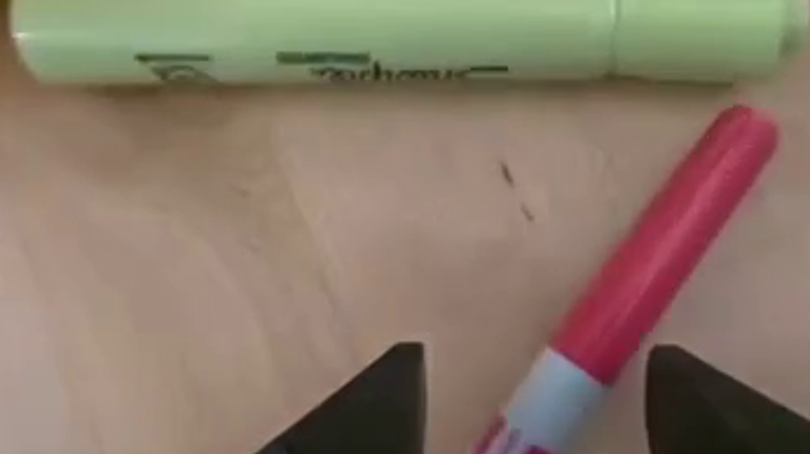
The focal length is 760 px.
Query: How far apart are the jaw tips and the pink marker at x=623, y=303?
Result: Around 0.8 in to the pink marker at x=623, y=303.
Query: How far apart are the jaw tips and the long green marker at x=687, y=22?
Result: Around 2.3 in to the long green marker at x=687, y=22.
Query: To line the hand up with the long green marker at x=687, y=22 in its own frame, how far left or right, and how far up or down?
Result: In the gripper frame, pointing the fingers straight at the long green marker at x=687, y=22 calls for a shift of 0.8 in to the right and 2.0 in up.
